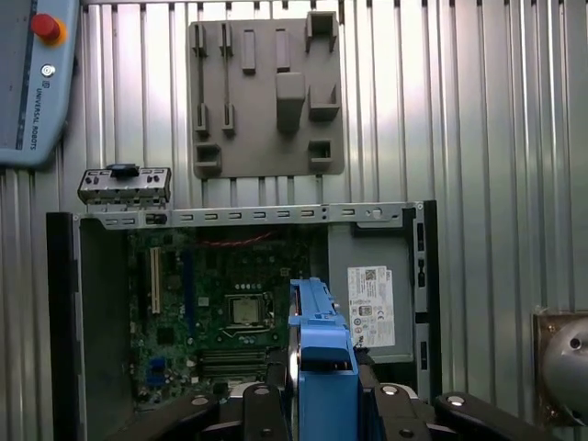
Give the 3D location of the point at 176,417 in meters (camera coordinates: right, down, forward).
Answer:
(-0.032, 0.053, 0.098)

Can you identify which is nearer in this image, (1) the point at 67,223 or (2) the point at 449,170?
(1) the point at 67,223

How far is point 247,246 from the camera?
1.595 feet

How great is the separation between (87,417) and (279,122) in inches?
14.98

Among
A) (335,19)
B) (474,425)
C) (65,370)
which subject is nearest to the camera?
(474,425)

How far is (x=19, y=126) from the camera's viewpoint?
18.27 inches

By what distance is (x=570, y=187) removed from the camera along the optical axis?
518 millimetres

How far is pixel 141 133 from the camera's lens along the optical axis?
0.503 meters

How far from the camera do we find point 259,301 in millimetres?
482

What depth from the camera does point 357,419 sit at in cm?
12.5

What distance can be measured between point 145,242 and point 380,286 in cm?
31.3

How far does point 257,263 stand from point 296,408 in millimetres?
361

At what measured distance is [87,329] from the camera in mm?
343

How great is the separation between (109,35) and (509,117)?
0.577 m

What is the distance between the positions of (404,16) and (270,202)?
32.9 centimetres

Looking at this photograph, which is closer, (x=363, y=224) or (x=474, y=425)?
(x=474, y=425)

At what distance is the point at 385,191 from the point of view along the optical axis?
510 millimetres

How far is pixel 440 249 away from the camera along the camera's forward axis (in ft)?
1.676

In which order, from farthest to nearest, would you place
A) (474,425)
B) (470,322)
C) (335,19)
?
1. (470,322)
2. (335,19)
3. (474,425)

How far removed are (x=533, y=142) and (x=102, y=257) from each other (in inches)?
23.09

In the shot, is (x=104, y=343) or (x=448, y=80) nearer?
(x=104, y=343)

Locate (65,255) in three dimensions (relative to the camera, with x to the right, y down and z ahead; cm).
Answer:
(-20.8, 2.8, 32.8)

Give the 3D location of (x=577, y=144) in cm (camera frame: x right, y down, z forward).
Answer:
(41.0, -11.6, 52.0)
